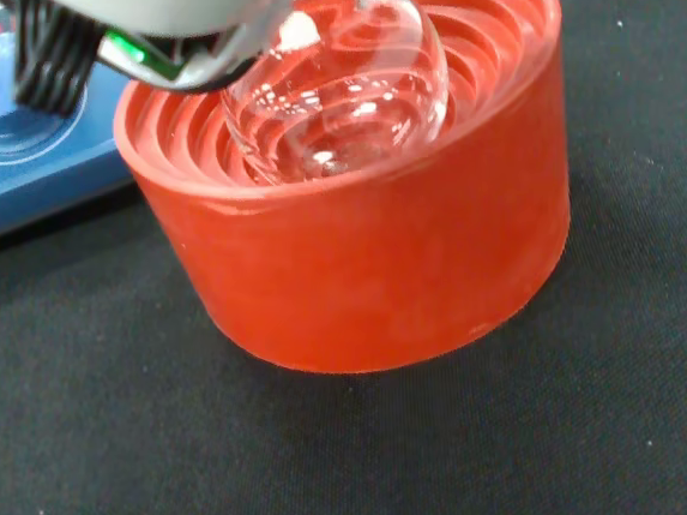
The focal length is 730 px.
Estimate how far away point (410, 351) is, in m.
0.149
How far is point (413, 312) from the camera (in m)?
0.142
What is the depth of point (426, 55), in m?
0.152
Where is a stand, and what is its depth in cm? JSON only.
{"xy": [375, 255], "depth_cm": 13.1}
